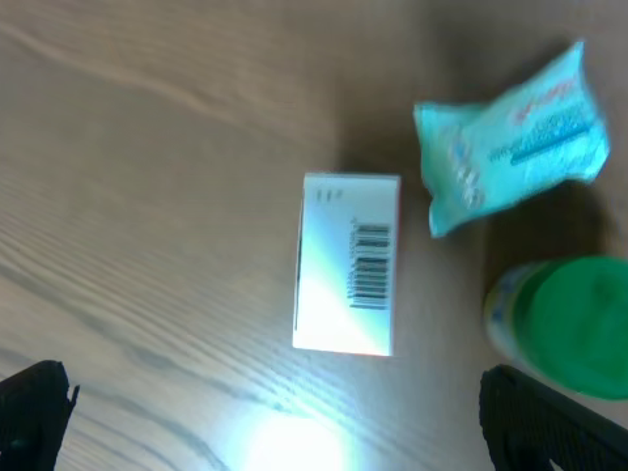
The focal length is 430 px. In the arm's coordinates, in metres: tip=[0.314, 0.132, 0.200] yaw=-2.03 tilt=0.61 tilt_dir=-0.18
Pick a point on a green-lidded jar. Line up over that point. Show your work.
Green-lidded jar: pixel (586, 314)
Spot straight below the gripper: (305, 349)
Offset right in the image ≈ 0.125 m
Offset up in the image ≈ 0.012 m
Image right, in the arm's axes = (cos(yaw), sin(yaw)) = (cos(-2.03), sin(-2.03)) = (-0.443, -0.896)
Image up, in the arm's axes = (-sin(yaw), cos(yaw)) = (0.896, -0.443)
Move = offset right × image right + offset up × image up = 0.125 × (-0.443, -0.896) + 0.012 × (0.896, -0.443) = (-0.045, -0.117) m
New position = tip + move = (0.314, 0.132) + (-0.045, -0.117) = (0.269, 0.015) m
Length of the move = √((-0.045)² + (-0.117)²) = 0.125 m
Lined up before moving (within 0.02 m)? 0.125 ≥ 0.02, so no
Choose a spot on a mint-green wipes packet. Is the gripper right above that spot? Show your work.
Mint-green wipes packet: pixel (516, 144)
Spot straight below the gripper: (305, 349)
Offset right in the image ≈ 0.115 m
Offset up in the image ≈ 0.109 m
Image right, in the arm's axes = (cos(yaw), sin(yaw)) = (cos(-2.03), sin(-2.03)) = (-0.443, -0.896)
Image up, in the arm's axes = (-sin(yaw), cos(yaw)) = (0.896, -0.443)
Move = offset right × image right + offset up × image up = 0.115 × (-0.443, -0.896) + 0.109 × (0.896, -0.443) = (0.047, -0.151) m
New position = tip + move = (0.314, 0.132) + (0.047, -0.151) = (0.361, -0.019) m
Length of the move = √(0.047² + (-0.151)²) = 0.158 m
Lined up (within 0.02 m)? 0.158 ≥ 0.02, so no
